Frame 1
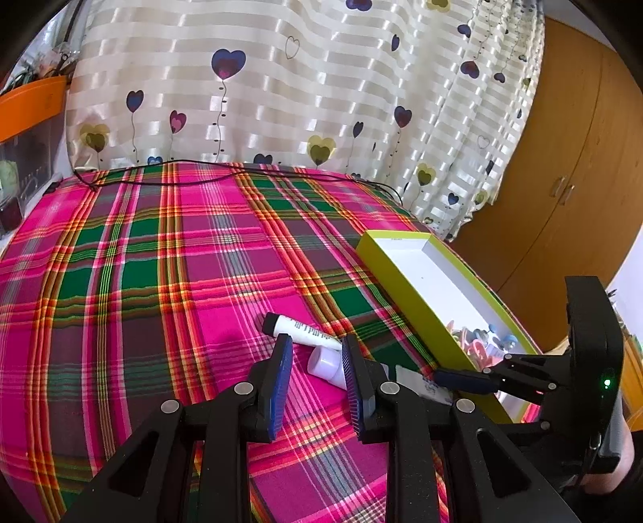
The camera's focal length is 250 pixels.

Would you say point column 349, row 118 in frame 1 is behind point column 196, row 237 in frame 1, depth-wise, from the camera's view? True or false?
true
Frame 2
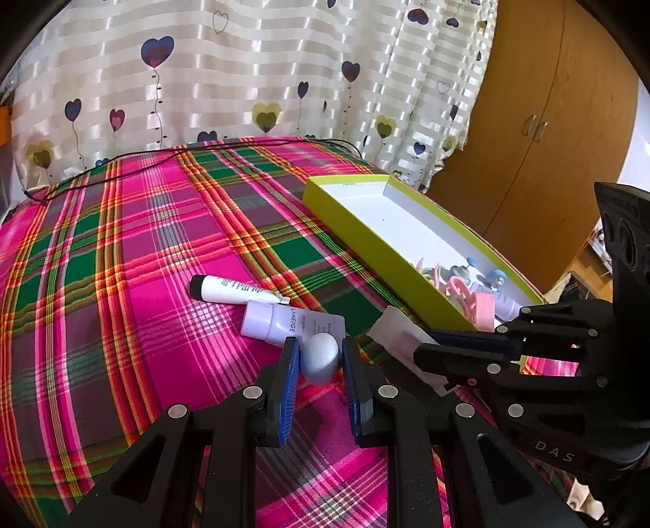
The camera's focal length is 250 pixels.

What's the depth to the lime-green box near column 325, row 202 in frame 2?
Approximately 9.8 inches.
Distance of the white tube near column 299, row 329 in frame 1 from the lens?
Around 7.2 inches.
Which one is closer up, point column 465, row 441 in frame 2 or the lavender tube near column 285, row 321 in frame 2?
Pretty sure it's point column 465, row 441 in frame 2.
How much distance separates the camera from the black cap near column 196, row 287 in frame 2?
I'd say 6.0 inches.
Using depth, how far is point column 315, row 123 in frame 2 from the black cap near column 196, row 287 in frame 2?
About 23.9 inches apart.
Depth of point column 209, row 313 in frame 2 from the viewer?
It's 6.2 inches away.
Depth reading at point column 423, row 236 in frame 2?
Depth: 11.7 inches.
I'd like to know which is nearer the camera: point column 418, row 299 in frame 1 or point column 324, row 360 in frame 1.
That would be point column 324, row 360 in frame 1.
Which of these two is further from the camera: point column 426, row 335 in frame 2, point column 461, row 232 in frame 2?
It would be point column 461, row 232 in frame 2.
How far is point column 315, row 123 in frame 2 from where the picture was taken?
The camera is 22.9 inches from point column 315, row 123 in frame 2.
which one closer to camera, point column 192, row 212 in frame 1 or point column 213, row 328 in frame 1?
Pretty sure it's point column 213, row 328 in frame 1.
